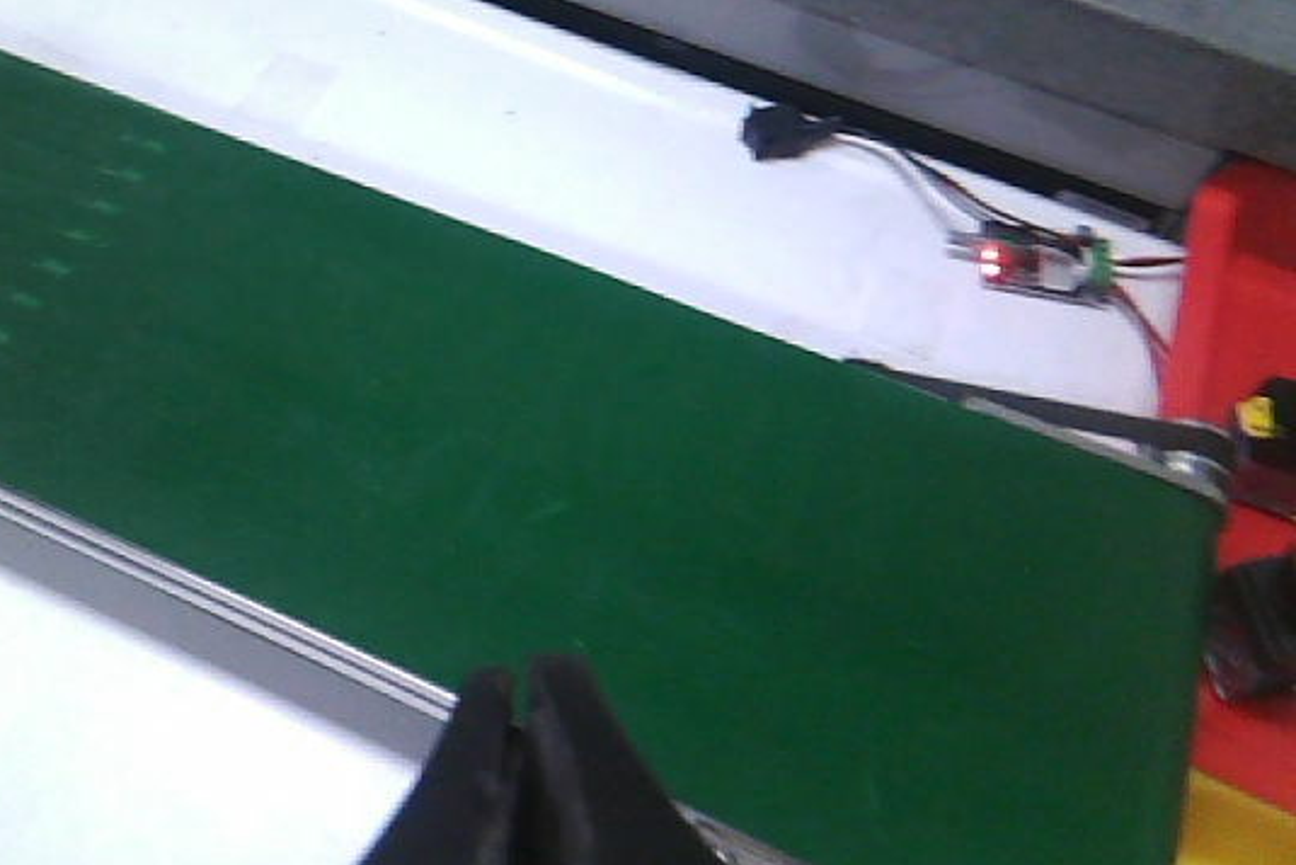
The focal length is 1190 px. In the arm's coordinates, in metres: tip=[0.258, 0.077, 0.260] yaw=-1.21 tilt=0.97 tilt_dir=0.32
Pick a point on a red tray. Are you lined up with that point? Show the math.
Red tray: pixel (1234, 340)
Where the gripper would land if lowered vertically: below the image
Gap right in the image ≈ 0.279 m
Gap up in the image ≈ 0.247 m
Image right, in the arm's axes = (cos(yaw), sin(yaw)) = (cos(-1.21), sin(-1.21)) = (0.353, -0.936)
Image up, in the arm's axes = (-sin(yaw), cos(yaw)) = (0.936, 0.353)
Move = gap right × image right + gap up × image up = 0.279 × (0.353, -0.936) + 0.247 × (0.936, 0.353) = (0.330, -0.174) m
Target = tip + move = (0.258, 0.077) + (0.330, -0.174) = (0.588, -0.097) m
Distance to move = √(0.330² + (-0.174)²) = 0.373 m
Lined up (within 0.02 m)? 0.373 ≥ 0.02, so no
